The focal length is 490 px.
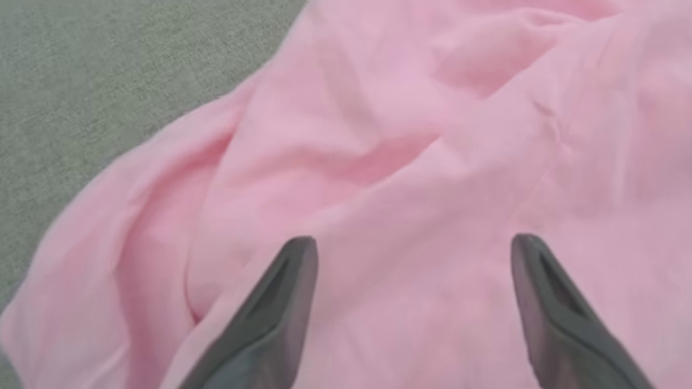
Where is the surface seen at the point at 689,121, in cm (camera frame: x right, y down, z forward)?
(10.4, -2.3, 14.0)

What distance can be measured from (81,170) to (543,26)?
0.170m

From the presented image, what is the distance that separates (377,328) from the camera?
0.127m

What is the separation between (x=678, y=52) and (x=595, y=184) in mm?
56

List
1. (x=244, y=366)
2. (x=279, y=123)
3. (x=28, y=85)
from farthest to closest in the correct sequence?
(x=28, y=85) → (x=279, y=123) → (x=244, y=366)

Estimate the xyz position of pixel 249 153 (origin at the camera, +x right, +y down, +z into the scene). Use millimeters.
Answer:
(-27, -12, 141)

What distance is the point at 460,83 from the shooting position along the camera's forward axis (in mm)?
159

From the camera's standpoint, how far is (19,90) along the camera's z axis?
0.700ft

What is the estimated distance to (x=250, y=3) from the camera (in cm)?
21.7

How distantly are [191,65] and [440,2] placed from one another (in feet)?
0.331

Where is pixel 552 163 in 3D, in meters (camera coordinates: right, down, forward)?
(0.059, -0.009, 0.137)

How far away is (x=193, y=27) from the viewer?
8.47 inches

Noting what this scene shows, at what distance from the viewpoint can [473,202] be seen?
0.132 m

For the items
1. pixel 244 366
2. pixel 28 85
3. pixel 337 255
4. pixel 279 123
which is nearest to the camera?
pixel 244 366

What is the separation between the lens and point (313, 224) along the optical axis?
5.15 inches

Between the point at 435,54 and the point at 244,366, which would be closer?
the point at 244,366

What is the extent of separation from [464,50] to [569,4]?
47 millimetres

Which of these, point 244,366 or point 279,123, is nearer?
point 244,366

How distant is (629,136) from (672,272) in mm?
42

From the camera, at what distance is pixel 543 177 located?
0.136 m

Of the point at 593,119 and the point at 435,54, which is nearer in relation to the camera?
the point at 593,119

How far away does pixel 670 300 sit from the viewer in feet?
0.408

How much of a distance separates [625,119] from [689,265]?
0.046 meters
